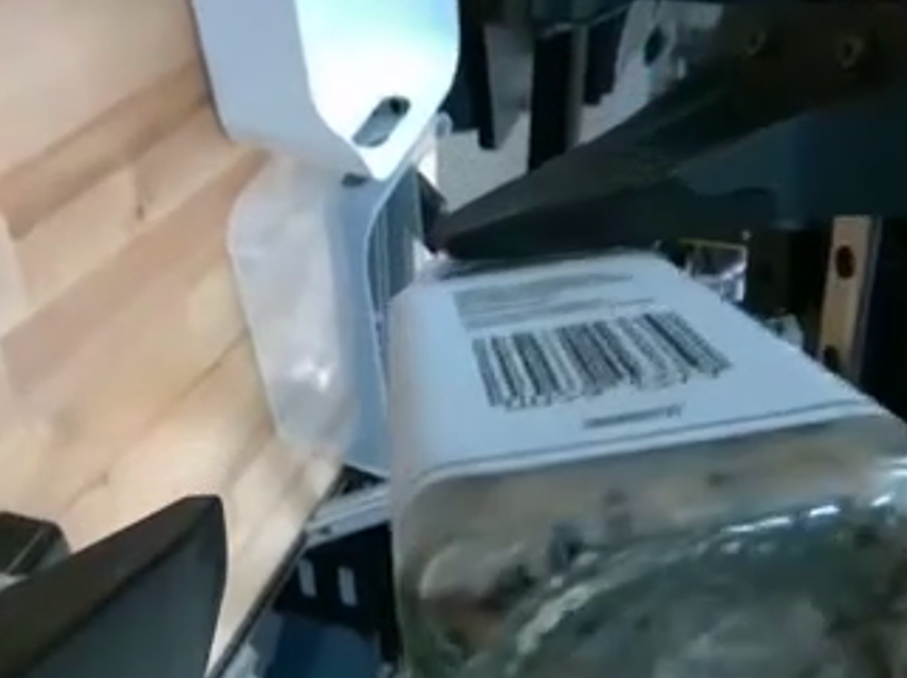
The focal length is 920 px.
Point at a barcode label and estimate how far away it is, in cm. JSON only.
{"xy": [639, 351], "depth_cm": 9.5}
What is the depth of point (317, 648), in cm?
163.1
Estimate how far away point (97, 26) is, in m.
0.35
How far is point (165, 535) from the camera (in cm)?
9.3
